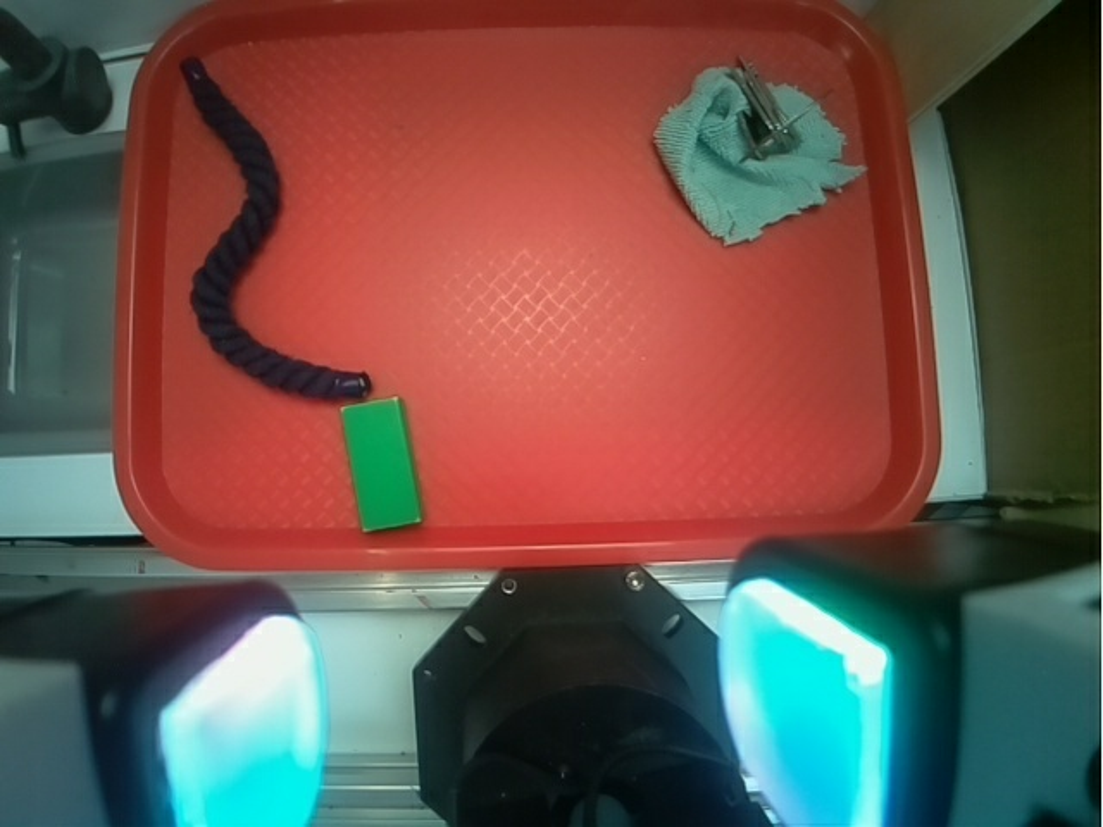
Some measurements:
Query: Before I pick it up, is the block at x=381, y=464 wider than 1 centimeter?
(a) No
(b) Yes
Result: (b) Yes
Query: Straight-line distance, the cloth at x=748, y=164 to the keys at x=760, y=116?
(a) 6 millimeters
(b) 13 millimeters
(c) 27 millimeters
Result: (c) 27 millimeters
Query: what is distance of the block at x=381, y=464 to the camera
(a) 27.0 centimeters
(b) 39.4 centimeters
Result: (a) 27.0 centimeters
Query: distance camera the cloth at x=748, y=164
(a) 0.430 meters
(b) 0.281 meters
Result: (b) 0.281 meters
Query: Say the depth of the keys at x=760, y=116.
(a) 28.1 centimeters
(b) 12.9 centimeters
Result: (a) 28.1 centimeters
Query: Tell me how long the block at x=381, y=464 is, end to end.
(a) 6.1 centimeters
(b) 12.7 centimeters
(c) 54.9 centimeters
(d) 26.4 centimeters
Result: (a) 6.1 centimeters
